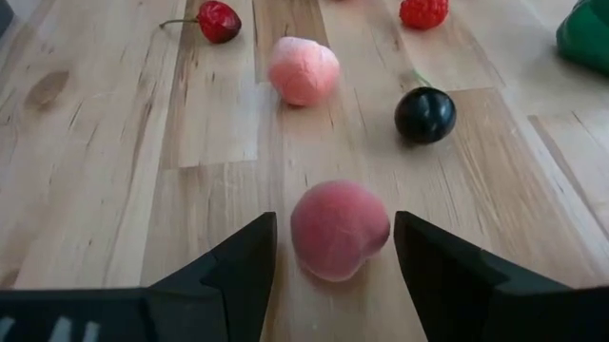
Query: If paper is unrolled rightward across the image from beyond both, which of the dark ball or the cherry at pixel (218, 20) vanishes under it first?
[a] the dark ball
[b] the cherry
Result: b
Query: A curtain drawn across the picture starting from the right side would cover which first, the cherry at pixel (218, 20) or the dark ball?
[a] the dark ball
[b] the cherry
Result: a
Query: If both were identical tools, which would look smaller to this wrist camera, the cherry at pixel (218, 20) or the pink peach?
[a] the pink peach
[b] the cherry
Result: b
Query: If a radar at the camera scanned the scene, which of the pink peach or the cherry at pixel (218, 20) would give the shorter echo delay?
[a] the pink peach
[b] the cherry
Result: a
